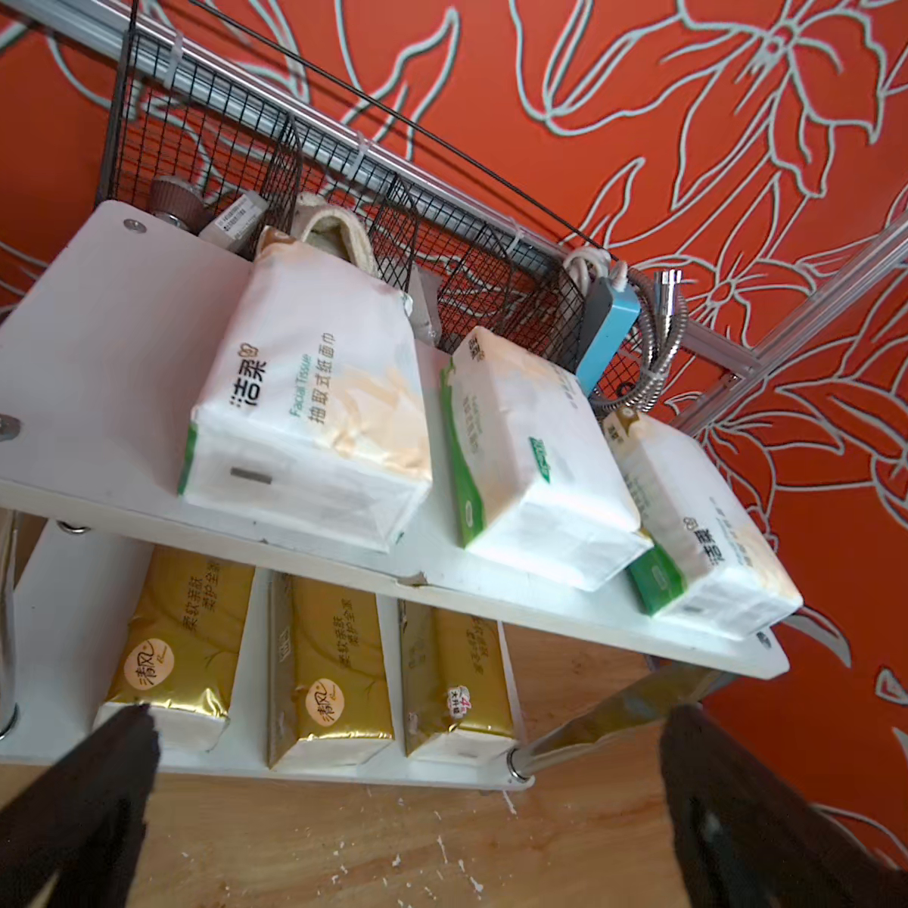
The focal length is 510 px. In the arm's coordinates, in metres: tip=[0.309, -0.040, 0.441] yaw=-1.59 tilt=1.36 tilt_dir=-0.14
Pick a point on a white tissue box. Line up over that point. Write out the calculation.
White tissue box: at (713, 581)
Spot straight below the gripper: (260, 836)
Offset right in the picture ≈ 0.211 m
Offset up in the picture ≈ 0.119 m
Picture right, in the arm's axes = (cos(yaw), sin(yaw)) = (cos(-1.59), sin(-1.59)) = (-0.019, -1.000)
Picture up, in the arm's axes = (-sin(yaw), cos(yaw)) = (1.000, -0.019)
Move = offset right * picture right + offset up * picture up = 0.211 * (-0.019, -1.000) + 0.119 * (1.000, -0.019) = (0.115, -0.213) m
New position = tip + move = (0.309, -0.040) + (0.115, -0.213) = (0.424, -0.253) m
Length of the move = sqrt(0.115^2 + (-0.213)^2) = 0.242 m
Lined up to begin with (within 0.02 m)? 0.242 >= 0.02, so no
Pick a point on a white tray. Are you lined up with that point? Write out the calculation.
White tray: at (78, 591)
Spot straight below the gripper: (260, 836)
Offset right in the picture ≈ -0.104 m
Offset up in the picture ≈ 0.200 m
Picture right, in the arm's axes = (cos(yaw), sin(yaw)) = (cos(-1.59), sin(-1.59)) = (-0.019, -1.000)
Picture up, in the arm's axes = (-sin(yaw), cos(yaw)) = (1.000, -0.019)
Move = offset right * picture right + offset up * picture up = -0.104 * (-0.019, -1.000) + 0.200 * (1.000, -0.019) = (0.202, 0.100) m
New position = tip + move = (0.309, -0.040) + (0.202, 0.100) = (0.511, 0.060) m
Length of the move = sqrt(0.202^2 + 0.100^2) = 0.225 m
Lined up (within 0.02 m)? 0.225 >= 0.02, so no
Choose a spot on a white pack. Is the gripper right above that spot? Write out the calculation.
White pack: at (547, 512)
Spot straight below the gripper: (260, 836)
Offset right in the picture ≈ 0.095 m
Offset up in the picture ≈ 0.116 m
Picture right, in the arm's axes = (cos(yaw), sin(yaw)) = (cos(-1.59), sin(-1.59)) = (-0.019, -1.000)
Picture up, in the arm's axes = (-sin(yaw), cos(yaw)) = (1.000, -0.019)
Move = offset right * picture right + offset up * picture up = 0.095 * (-0.019, -1.000) + 0.116 * (1.000, -0.019) = (0.114, -0.097) m
New position = tip + move = (0.309, -0.040) + (0.114, -0.097) = (0.423, -0.137) m
Length of the move = sqrt(0.114^2 + (-0.097)^2) = 0.150 m
Lined up (within 0.02 m)? 0.150 >= 0.02, so no
